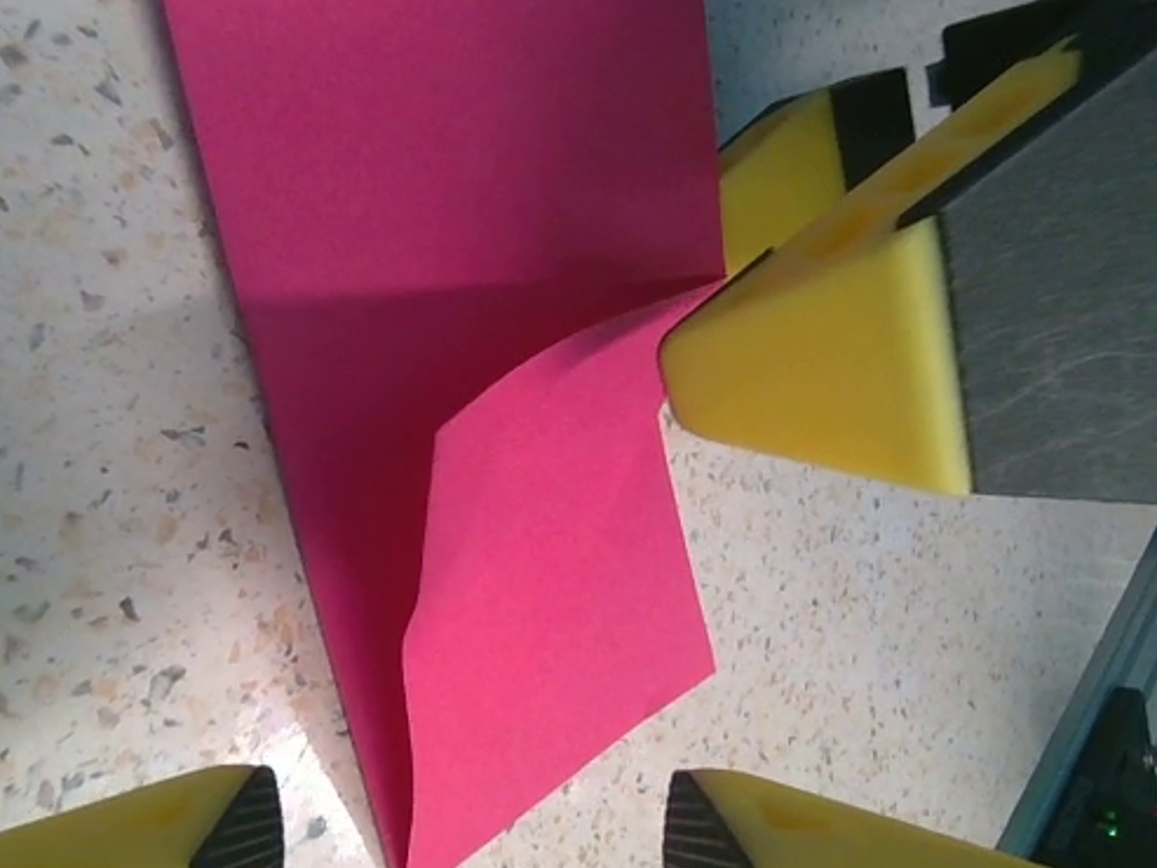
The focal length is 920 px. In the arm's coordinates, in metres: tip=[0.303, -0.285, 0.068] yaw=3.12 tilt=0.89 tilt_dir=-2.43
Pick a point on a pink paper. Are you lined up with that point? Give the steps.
Pink paper: pixel (451, 113)
Spot straight below the gripper: (214, 726)
Gap right in the image ≈ 0.039 m
Gap up in the image ≈ 0.104 m
Image right, in the arm's axes = (cos(yaw), sin(yaw)) = (cos(3.12), sin(3.12)) = (-1.000, 0.022)
Image up, in the arm's axes = (-sin(yaw), cos(yaw)) = (-0.022, -1.000)
Move = gap right × image right + gap up × image up = 0.039 × (-1.000, 0.022) + 0.104 × (-0.022, -1.000) = (-0.041, -0.103) m
Goal = tip + move = (0.303, -0.285) + (-0.041, -0.103) = (0.262, -0.388) m
Length of the move = √((-0.041)² + (-0.103)²) = 0.111 m
Lined up (within 0.02 m)? 0.111 ≥ 0.02, so no
